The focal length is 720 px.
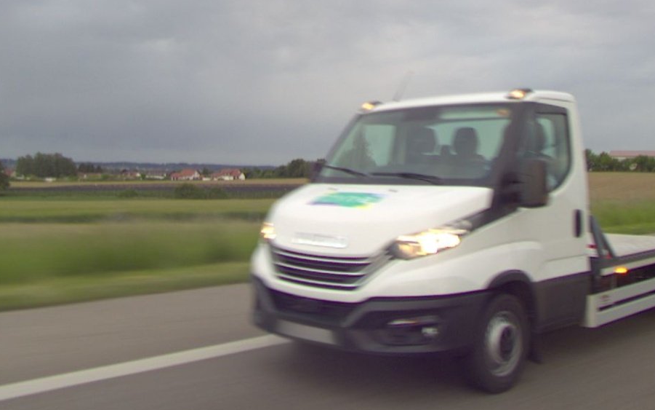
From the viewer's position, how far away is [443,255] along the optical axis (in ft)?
16.7

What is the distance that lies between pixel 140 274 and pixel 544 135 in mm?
6511

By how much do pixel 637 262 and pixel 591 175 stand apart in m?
0.97

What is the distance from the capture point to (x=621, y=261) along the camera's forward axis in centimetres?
642

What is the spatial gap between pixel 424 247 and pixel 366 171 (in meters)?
1.58

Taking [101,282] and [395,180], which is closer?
[395,180]

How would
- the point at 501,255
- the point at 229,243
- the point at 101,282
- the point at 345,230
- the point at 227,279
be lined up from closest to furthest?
the point at 501,255, the point at 345,230, the point at 101,282, the point at 227,279, the point at 229,243

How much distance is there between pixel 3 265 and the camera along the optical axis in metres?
9.83

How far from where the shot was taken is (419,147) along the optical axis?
24.8 ft

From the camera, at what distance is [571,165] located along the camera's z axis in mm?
5283

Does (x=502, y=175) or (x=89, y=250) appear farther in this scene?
(x=89, y=250)

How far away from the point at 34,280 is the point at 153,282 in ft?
6.50

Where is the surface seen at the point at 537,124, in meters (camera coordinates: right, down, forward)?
(1.62, -0.60, 5.76)

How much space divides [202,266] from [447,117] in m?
6.11

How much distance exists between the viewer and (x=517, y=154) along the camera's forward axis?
563cm

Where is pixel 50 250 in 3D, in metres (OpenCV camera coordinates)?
(-4.27, 0.69, 10.82)

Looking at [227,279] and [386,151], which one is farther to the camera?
[227,279]

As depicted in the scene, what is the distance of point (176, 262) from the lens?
1207 cm

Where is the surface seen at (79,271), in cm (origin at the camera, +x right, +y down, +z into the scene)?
(-371, 97, 1058)

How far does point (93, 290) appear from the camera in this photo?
884 cm

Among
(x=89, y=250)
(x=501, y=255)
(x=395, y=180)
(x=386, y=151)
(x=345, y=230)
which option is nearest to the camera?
(x=501, y=255)

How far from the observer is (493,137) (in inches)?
274

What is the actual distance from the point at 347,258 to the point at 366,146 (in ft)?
4.74
